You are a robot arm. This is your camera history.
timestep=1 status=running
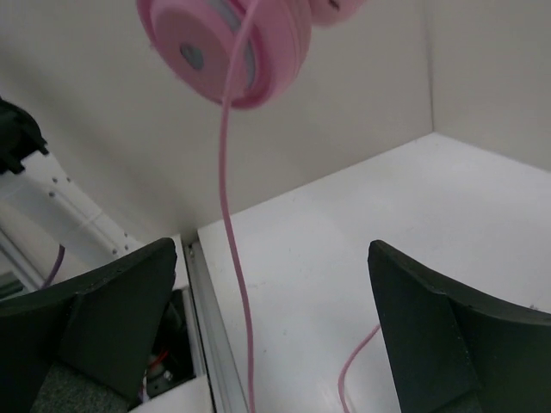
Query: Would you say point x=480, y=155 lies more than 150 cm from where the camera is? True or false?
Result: False
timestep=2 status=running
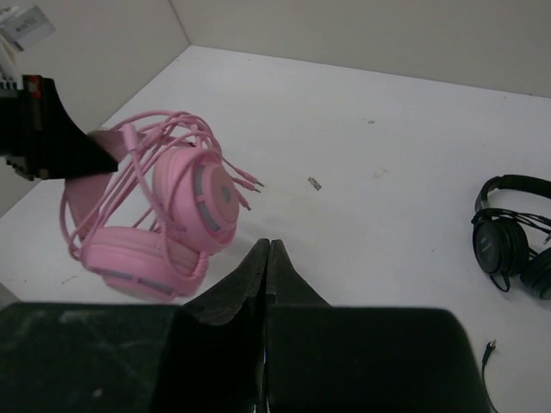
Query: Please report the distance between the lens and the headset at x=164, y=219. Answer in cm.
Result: About 27.2 cm
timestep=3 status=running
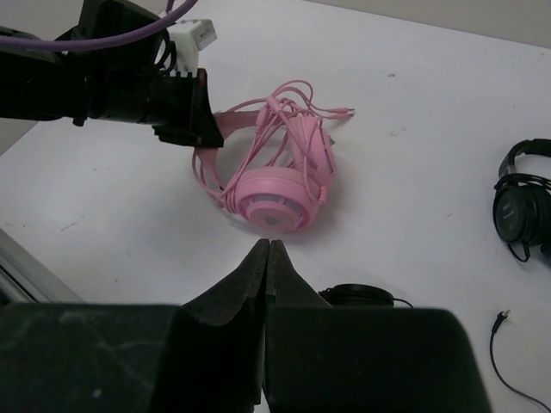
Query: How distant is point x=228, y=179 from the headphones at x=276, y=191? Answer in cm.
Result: About 16.0 cm
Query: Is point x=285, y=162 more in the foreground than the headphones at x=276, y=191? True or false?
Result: False
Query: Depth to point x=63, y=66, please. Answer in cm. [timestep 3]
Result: About 28.8 cm
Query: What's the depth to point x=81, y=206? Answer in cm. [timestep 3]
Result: About 53.9 cm
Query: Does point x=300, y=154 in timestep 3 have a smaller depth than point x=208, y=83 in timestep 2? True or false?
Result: True
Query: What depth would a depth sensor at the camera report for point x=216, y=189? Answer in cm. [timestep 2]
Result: About 30.2 cm
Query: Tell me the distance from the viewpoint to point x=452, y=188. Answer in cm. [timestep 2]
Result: About 49.8 cm
